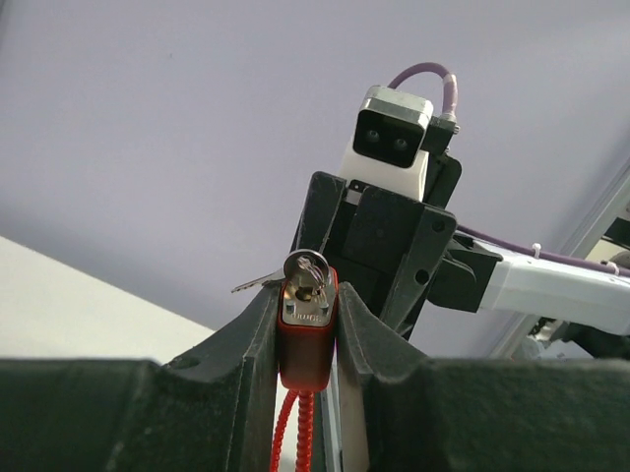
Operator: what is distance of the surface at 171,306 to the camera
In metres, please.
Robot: 0.717 metres.
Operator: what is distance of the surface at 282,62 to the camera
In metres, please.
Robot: 0.596 metres.
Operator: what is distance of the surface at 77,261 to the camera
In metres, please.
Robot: 0.682 metres.
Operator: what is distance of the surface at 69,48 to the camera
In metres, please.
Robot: 0.582 metres.
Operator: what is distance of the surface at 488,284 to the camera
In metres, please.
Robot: 0.338 metres.
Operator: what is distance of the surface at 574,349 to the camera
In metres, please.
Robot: 0.424 metres.
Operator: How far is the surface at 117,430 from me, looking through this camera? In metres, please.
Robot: The camera is 0.032 metres from the surface at 117,430.
